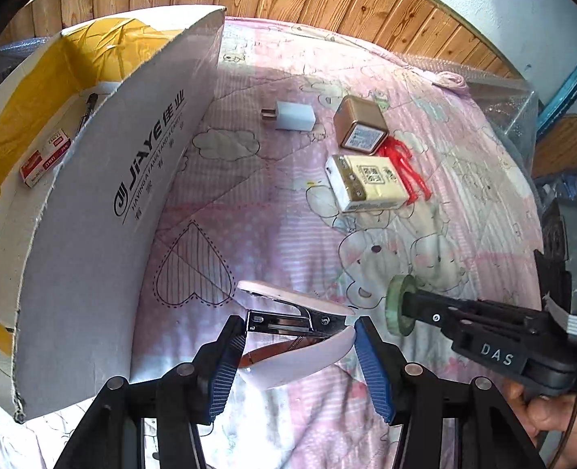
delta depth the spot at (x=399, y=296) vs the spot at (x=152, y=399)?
3.8 inches.

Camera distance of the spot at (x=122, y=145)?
3.8 inches.

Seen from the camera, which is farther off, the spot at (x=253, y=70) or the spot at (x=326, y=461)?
The spot at (x=253, y=70).

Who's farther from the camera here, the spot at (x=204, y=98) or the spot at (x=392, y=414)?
The spot at (x=204, y=98).

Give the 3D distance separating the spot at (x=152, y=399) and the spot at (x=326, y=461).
6.3 inches.

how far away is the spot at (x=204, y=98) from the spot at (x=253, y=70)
5.2 inches.

